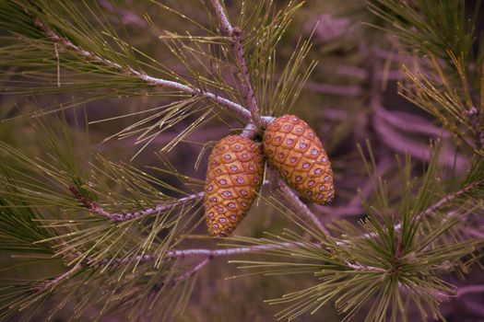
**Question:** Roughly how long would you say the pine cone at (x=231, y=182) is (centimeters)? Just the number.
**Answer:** 7.5

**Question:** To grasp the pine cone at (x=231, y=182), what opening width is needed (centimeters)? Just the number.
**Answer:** 3.9

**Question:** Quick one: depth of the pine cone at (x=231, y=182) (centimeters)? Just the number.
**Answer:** 59.5

